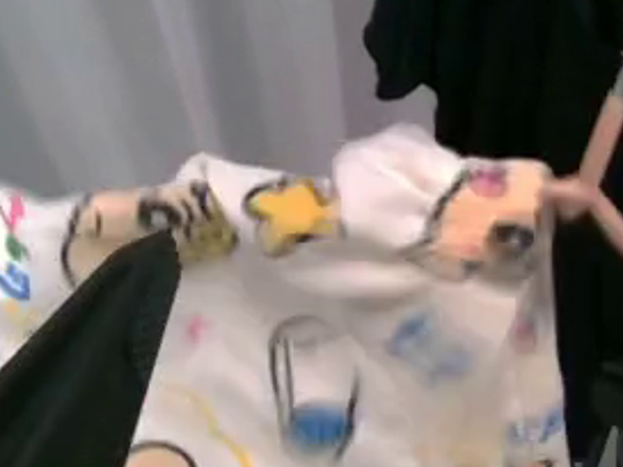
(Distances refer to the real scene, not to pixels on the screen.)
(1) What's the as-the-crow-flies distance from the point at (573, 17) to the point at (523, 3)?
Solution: ~2 inches
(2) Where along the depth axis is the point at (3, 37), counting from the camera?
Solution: ~51 inches
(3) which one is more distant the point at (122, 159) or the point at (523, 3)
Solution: the point at (122, 159)
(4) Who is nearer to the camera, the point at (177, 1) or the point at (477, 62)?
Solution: the point at (477, 62)
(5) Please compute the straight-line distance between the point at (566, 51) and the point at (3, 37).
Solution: ~40 inches
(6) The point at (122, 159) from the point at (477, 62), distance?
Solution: ~39 inches
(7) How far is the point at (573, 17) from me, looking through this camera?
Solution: ~22 inches
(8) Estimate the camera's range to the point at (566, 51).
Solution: ~23 inches
